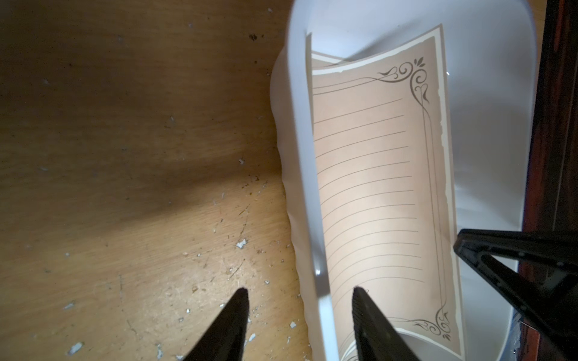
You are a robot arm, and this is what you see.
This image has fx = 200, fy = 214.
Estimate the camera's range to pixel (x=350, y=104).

166 millimetres

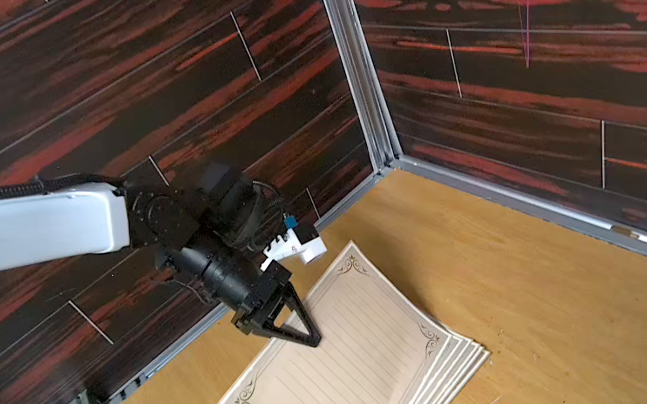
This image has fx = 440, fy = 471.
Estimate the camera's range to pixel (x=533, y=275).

603 millimetres

